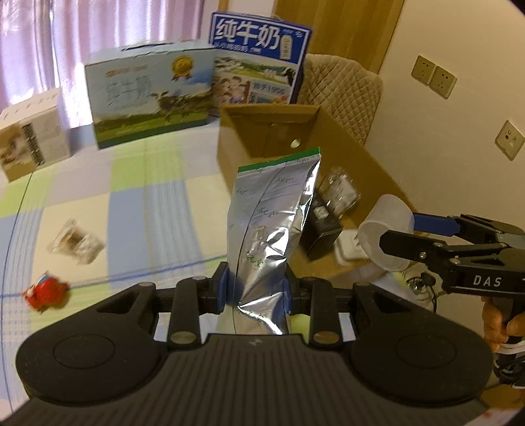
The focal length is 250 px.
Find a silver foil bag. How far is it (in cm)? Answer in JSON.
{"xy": [272, 194], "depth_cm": 13.9}
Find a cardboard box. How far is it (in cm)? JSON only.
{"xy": [150, 89], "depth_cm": 42.6}
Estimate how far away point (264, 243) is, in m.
0.131
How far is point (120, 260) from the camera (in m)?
0.315
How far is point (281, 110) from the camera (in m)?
0.441
